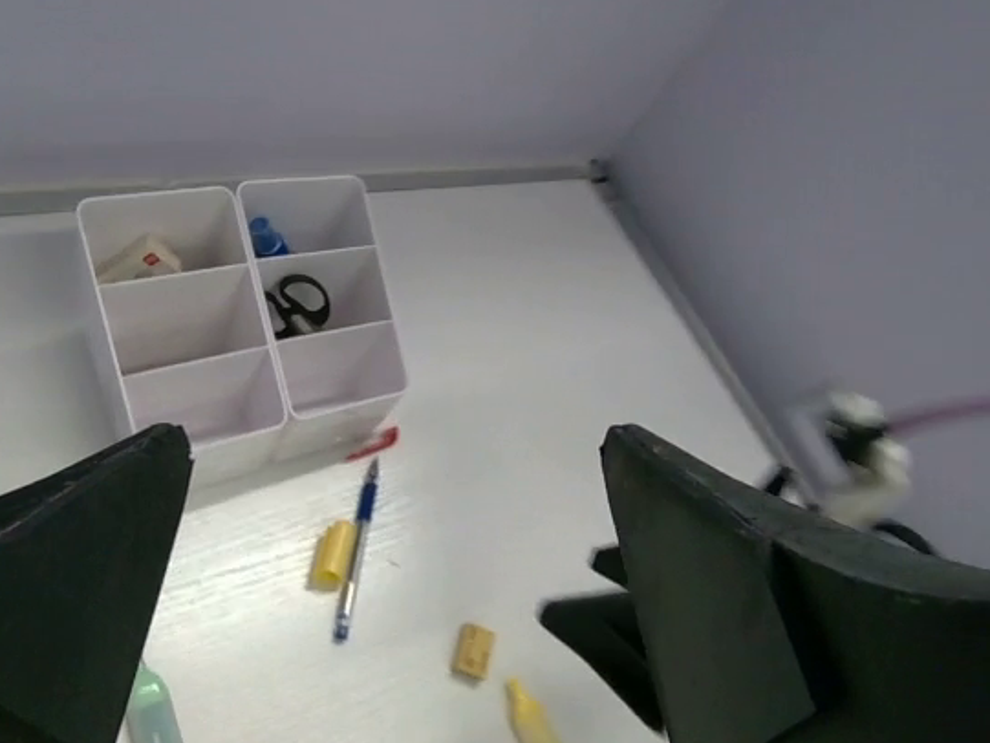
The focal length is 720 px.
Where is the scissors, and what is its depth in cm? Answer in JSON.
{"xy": [299, 299], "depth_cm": 50.7}
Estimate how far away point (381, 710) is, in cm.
45.6
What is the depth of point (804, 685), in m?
0.07
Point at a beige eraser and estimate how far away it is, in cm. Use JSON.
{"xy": [474, 650], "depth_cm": 48.7}
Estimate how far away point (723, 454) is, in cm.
69.8
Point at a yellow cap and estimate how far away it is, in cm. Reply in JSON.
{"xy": [332, 560], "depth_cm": 47.7}
